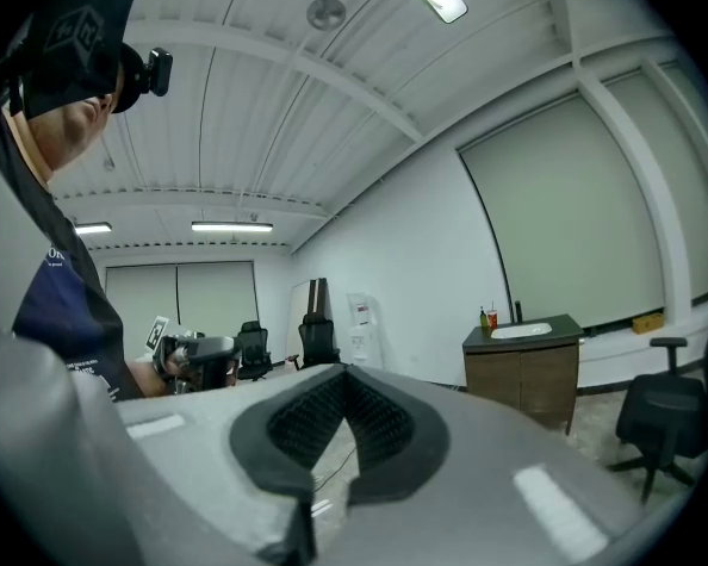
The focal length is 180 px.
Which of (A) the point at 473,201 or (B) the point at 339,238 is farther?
(B) the point at 339,238

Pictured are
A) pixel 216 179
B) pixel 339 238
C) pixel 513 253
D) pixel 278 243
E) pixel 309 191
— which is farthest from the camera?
pixel 278 243

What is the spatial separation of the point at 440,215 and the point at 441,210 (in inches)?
1.93

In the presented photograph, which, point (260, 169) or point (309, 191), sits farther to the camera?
point (309, 191)

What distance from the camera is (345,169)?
2024 mm

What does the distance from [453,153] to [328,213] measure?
6.430ft

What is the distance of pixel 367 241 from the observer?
240.4 centimetres

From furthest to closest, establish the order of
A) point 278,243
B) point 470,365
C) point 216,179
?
1. point 278,243
2. point 216,179
3. point 470,365

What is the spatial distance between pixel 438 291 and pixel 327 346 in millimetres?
1502

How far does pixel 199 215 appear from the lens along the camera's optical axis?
2.055 m

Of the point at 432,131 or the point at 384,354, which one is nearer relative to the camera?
the point at 432,131

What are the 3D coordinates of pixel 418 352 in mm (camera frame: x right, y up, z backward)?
(737, -784, -1919)

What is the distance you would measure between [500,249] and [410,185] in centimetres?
115.4

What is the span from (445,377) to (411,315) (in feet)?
2.516

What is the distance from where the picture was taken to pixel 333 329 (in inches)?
93.59

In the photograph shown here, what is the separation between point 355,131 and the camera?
56.65 inches

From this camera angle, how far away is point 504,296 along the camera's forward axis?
4.147 feet

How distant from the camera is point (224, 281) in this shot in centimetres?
323.7

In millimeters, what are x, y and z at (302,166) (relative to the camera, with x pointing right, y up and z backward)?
(-590, 1345, -1796)

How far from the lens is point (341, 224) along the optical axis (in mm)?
2802

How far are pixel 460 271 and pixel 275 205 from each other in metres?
2.412

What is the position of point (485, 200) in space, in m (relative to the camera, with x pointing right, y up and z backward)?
(1.244, 0.762, -1.389)

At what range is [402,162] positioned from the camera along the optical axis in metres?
1.866
